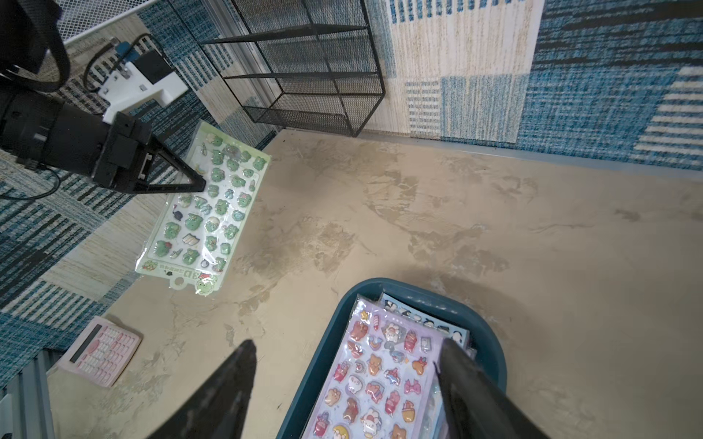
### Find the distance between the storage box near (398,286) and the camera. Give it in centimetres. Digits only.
28

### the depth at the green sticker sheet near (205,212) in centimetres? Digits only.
33

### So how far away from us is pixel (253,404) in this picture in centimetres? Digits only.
31

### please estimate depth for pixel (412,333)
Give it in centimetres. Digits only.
26

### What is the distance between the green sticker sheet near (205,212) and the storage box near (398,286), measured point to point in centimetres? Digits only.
26

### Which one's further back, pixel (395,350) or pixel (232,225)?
pixel (232,225)

